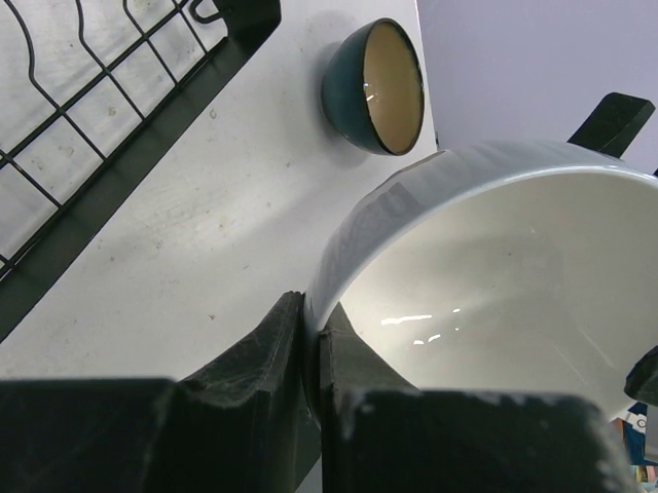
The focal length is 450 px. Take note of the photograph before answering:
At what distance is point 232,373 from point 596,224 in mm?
125

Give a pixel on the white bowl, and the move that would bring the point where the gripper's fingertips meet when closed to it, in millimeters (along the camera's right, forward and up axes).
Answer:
(533,277), offset (83, 21, 7)

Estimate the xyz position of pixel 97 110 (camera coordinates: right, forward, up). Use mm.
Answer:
(-136, 260, 80)

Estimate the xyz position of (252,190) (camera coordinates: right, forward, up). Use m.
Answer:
(-0.062, 0.364, 0.046)

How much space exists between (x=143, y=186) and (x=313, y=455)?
27.1cm

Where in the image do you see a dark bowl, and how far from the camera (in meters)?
[378,87], 0.465 meters

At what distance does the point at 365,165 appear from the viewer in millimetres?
509

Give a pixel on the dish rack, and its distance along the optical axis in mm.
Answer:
(49, 134), 240 mm

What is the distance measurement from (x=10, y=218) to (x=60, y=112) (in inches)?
2.47

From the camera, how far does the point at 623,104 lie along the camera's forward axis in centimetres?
21.4

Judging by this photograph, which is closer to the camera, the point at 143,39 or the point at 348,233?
the point at 348,233

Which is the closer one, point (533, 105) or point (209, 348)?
point (209, 348)

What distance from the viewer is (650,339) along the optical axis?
0.144 meters

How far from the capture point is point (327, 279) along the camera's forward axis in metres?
0.111

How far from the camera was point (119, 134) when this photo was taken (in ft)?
0.891

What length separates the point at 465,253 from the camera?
0.574 feet

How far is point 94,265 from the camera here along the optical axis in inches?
10.27

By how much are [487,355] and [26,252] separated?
0.229 meters

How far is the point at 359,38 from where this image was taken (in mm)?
381

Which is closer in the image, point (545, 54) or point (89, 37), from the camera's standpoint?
point (89, 37)
